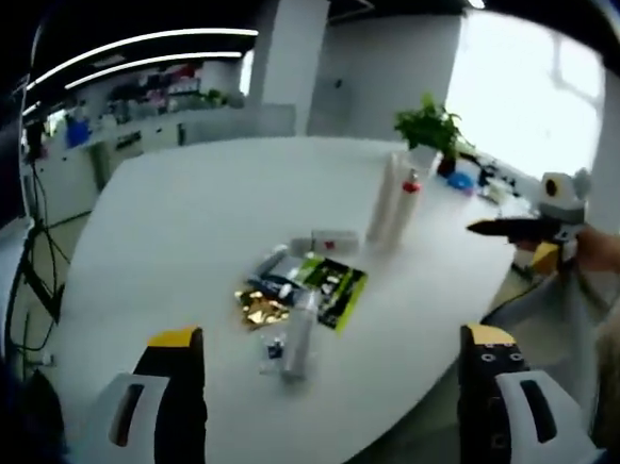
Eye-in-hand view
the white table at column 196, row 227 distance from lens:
0.4 meters
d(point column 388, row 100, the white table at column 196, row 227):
2.7 meters
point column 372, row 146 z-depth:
1.3 meters
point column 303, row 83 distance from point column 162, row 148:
1.8 meters
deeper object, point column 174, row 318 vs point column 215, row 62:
point column 215, row 62
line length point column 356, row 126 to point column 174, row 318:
3.1 meters
